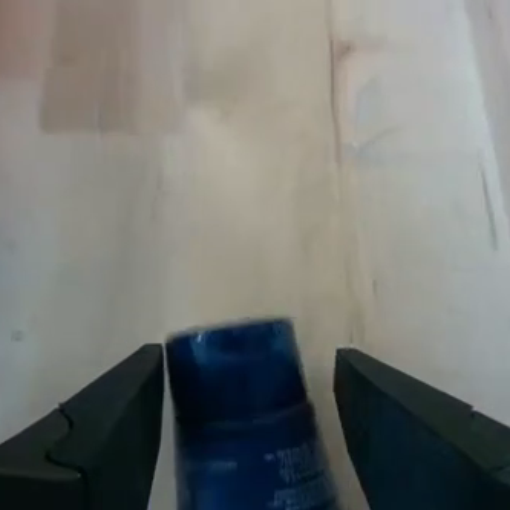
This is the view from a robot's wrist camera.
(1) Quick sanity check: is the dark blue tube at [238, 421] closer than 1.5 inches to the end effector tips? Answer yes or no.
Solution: Yes.
